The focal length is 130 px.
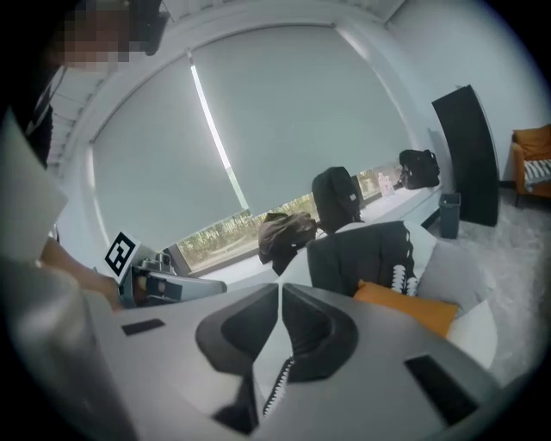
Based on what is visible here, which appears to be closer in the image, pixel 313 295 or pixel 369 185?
pixel 313 295

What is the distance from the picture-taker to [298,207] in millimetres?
1014

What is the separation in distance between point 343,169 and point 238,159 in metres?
0.70

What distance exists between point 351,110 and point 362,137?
25.7 centimetres

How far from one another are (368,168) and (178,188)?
1.47 metres

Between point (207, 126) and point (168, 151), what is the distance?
373 millimetres

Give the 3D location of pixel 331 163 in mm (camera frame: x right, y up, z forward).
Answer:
(367, 401, 863)

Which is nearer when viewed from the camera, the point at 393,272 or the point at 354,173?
the point at 393,272

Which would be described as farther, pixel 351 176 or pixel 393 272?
pixel 351 176

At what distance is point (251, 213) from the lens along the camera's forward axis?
2.861 ft

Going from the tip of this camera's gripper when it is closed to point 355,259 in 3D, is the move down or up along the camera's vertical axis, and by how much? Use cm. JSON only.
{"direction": "down", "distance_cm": 11.8}

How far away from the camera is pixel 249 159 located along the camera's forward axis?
828 millimetres

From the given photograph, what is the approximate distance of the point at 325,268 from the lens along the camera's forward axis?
0.52 meters

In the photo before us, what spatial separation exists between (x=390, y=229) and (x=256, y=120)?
1.04 m

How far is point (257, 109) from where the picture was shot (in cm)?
77.9

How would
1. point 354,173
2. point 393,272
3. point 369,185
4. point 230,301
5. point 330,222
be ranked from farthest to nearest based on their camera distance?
point 369,185 → point 354,173 → point 330,222 → point 393,272 → point 230,301

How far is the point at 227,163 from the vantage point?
83.1 centimetres

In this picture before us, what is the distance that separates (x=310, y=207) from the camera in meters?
1.03

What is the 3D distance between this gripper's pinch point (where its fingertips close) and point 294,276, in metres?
0.52

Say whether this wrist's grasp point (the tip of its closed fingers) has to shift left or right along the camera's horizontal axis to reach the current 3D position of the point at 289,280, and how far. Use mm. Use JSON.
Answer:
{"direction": "right", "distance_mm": 51}

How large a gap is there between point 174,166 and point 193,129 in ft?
1.05

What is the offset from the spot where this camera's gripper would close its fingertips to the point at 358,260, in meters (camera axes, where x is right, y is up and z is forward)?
(0.333, -0.121, 0.374)

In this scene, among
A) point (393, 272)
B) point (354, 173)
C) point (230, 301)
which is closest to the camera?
point (230, 301)

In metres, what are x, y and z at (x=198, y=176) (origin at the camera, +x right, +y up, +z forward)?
(-0.589, 0.308, 0.824)

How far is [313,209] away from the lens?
1.04 meters

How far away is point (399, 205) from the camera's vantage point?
0.75 metres

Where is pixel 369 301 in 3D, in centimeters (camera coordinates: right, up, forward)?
(30.0, -27.6, 34.2)
